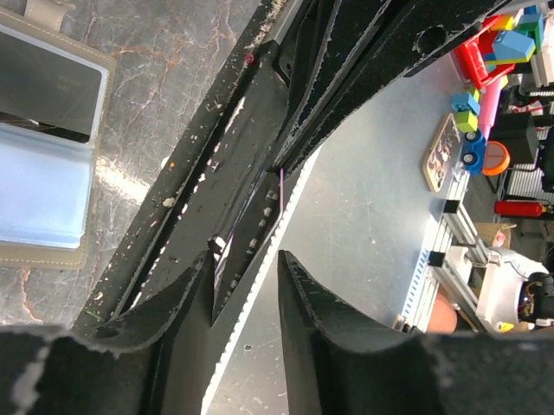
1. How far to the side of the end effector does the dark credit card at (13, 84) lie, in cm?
Looks like 14.6 cm to the left.
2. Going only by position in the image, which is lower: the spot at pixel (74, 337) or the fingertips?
In the image, the spot at pixel (74, 337) appears lower than the fingertips.
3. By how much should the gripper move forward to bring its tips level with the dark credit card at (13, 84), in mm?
Around 128 mm forward.
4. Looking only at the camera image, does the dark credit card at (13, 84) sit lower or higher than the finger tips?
The dark credit card at (13, 84) is higher in the camera image.
